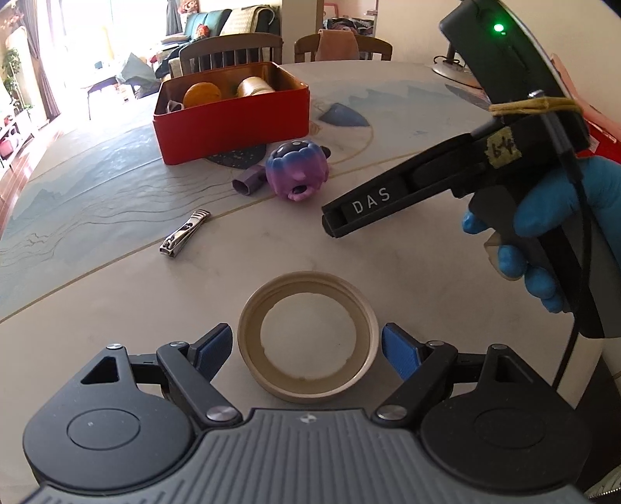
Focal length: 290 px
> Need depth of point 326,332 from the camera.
About 5.9 in.
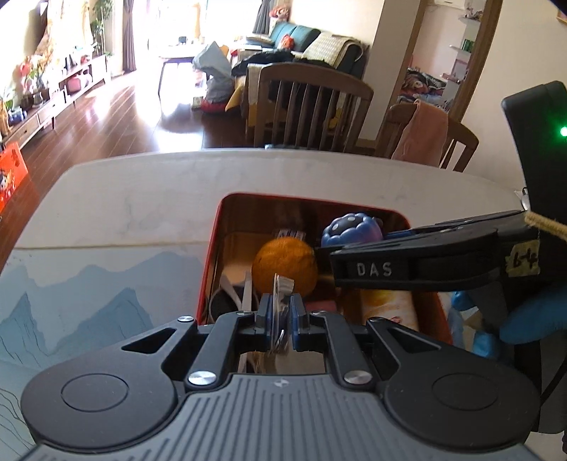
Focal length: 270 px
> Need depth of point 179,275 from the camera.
About 9.4 in.
